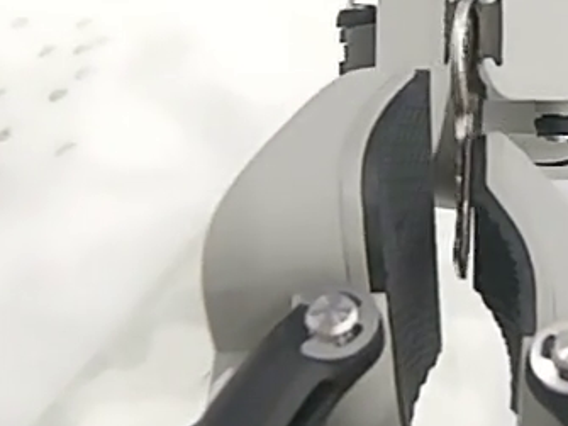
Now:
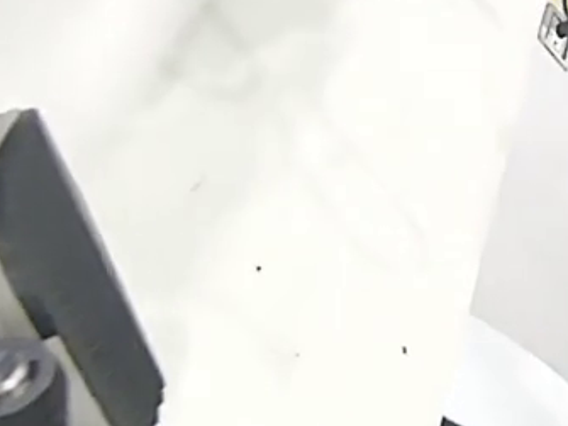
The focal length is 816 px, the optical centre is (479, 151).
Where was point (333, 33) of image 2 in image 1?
hidden
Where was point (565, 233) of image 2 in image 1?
out of view
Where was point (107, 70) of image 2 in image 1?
[132, 264]
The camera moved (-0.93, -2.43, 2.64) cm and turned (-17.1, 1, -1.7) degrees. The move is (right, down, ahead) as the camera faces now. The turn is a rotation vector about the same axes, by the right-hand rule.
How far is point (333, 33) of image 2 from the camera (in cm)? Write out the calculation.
Match in image 1: hidden, so can't triangulate
Depth by eye: about 36.6 cm
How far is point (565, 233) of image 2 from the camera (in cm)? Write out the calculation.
Match in image 1: out of view, so can't triangulate
Depth by eye: about 161.6 cm
